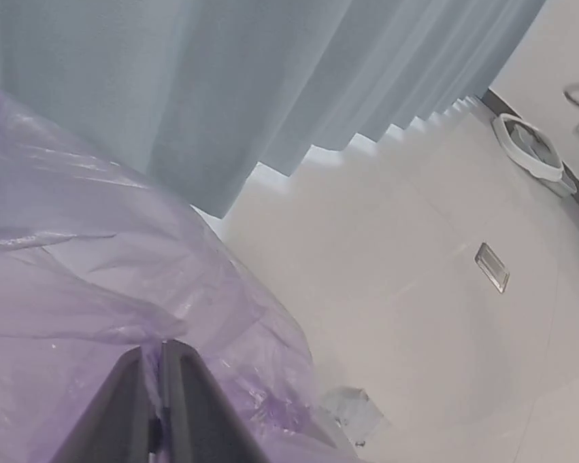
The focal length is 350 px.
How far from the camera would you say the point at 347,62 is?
1.613ft

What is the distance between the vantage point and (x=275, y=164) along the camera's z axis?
63.9cm

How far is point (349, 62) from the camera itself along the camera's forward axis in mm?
493

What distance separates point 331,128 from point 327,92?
0.20 meters

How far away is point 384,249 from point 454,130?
0.87 metres

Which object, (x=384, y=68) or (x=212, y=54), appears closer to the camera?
(x=212, y=54)

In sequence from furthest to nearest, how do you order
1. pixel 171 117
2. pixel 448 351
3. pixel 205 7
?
pixel 448 351 → pixel 171 117 → pixel 205 7

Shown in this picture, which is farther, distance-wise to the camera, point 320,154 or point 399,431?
point 320,154

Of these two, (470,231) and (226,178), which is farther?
(470,231)

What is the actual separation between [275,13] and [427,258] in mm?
638

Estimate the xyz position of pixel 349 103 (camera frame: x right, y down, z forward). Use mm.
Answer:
(125, -240, 677)

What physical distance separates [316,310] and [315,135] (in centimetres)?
28.3

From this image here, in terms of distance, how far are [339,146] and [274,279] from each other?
0.39 metres

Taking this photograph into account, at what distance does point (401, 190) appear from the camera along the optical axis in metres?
0.90

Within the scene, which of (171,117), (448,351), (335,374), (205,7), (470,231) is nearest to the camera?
(205,7)

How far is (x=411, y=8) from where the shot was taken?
530 mm

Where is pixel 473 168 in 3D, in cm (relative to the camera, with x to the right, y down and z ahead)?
(65.4, -19.3, 124.1)

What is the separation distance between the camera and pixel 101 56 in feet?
0.61

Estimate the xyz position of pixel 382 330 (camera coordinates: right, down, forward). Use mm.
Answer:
(160, 165, 624)

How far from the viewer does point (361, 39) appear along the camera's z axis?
0.47m

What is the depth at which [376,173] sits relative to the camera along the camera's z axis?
2.925 feet

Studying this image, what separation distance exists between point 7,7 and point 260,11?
9.07 inches

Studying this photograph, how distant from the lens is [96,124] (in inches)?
9.04
